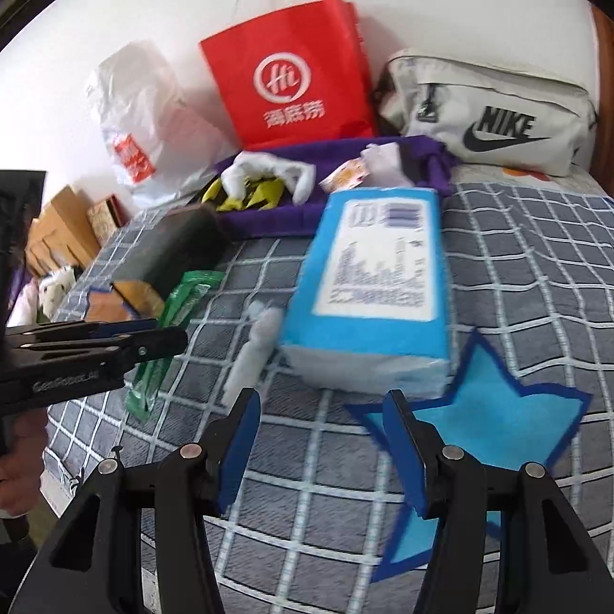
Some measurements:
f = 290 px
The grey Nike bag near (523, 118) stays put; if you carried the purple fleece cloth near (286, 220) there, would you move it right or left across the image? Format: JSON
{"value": "right"}
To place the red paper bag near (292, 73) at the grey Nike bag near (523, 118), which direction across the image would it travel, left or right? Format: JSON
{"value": "right"}
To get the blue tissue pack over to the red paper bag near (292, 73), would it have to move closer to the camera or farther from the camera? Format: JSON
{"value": "farther"}
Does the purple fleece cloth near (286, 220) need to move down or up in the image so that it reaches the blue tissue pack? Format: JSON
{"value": "down"}
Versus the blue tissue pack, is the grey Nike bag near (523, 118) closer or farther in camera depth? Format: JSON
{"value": "farther"}
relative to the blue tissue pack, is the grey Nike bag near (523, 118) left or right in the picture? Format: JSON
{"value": "right"}
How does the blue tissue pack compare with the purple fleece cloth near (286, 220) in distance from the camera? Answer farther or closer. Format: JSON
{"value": "closer"}
